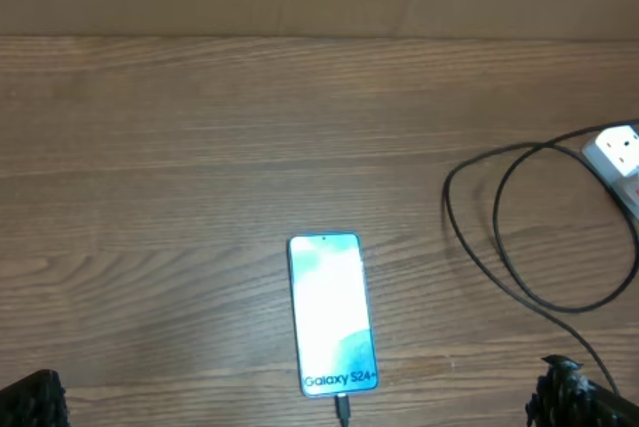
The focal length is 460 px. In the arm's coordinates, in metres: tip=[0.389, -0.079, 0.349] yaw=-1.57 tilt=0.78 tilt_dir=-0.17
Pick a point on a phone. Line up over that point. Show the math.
Phone: pixel (334, 333)
Going straight down, the gripper lands at: (222, 381)
Error right in the image ≈ 0.107 m
Error up in the image ≈ 0.047 m
Image right, in the arm's axes = (cos(yaw), sin(yaw)) = (cos(-1.57), sin(-1.57)) = (0.001, -1.000)
Image up, in the arm's axes = (-sin(yaw), cos(yaw)) = (1.000, 0.001)
Move = error right · image right + error up · image up = 0.107 · (0.001, -1.000) + 0.047 · (1.000, 0.001) = (0.047, -0.107) m
Goal = tip + move = (0.389, -0.079) + (0.047, -0.107) = (0.436, -0.186) m
Length of the move = √(0.047² + (-0.107)²) = 0.117 m
Already lined up (within 0.02 m)? 0.117 ≥ 0.02, so no
